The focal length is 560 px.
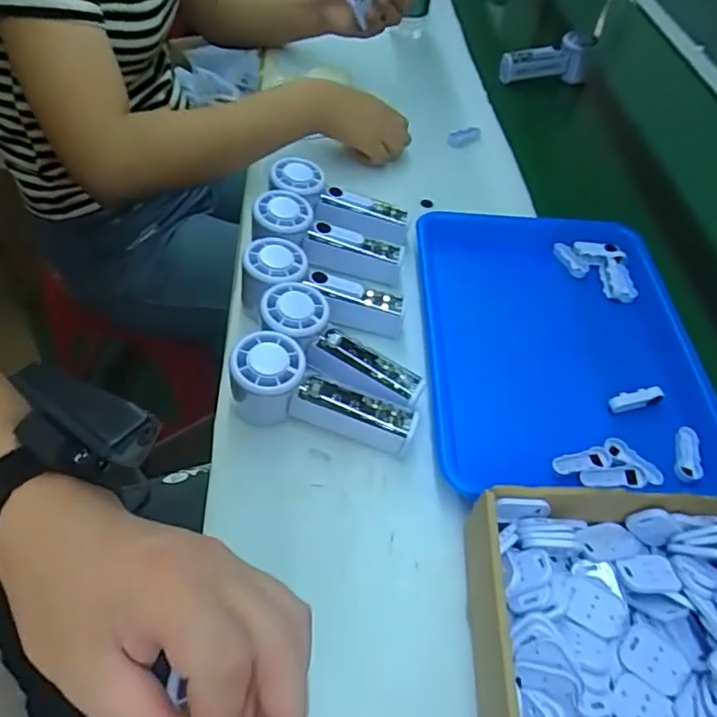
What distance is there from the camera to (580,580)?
37.4cm

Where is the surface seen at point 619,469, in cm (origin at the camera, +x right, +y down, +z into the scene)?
(21.2, 9.0, 44.8)

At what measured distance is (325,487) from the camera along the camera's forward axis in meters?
0.438

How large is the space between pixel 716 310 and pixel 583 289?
97.8 centimetres

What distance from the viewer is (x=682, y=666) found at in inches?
13.47

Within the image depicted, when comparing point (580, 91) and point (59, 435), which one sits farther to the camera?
point (580, 91)

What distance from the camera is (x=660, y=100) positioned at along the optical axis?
3.634 ft

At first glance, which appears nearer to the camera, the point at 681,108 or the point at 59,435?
the point at 59,435

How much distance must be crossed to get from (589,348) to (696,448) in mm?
184

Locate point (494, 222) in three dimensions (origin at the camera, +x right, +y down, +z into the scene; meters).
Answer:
(0.150, -0.149, 0.613)

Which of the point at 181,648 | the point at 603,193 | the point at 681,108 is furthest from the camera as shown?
the point at 603,193

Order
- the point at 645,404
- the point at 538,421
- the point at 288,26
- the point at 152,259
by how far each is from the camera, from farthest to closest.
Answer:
1. the point at 288,26
2. the point at 152,259
3. the point at 538,421
4. the point at 645,404

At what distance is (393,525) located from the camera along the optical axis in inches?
16.42

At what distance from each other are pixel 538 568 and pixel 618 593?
58mm

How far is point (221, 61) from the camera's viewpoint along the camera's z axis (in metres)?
1.477

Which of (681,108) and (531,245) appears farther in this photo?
(681,108)

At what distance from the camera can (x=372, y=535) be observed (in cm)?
41.4

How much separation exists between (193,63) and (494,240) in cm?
126.6

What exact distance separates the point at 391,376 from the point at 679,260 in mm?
1153

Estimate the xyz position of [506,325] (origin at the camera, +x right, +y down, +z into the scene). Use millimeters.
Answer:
(178, -40, 672)

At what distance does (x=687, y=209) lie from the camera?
124.4 cm

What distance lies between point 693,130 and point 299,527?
1.179 m

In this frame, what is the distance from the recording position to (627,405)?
0.495 metres
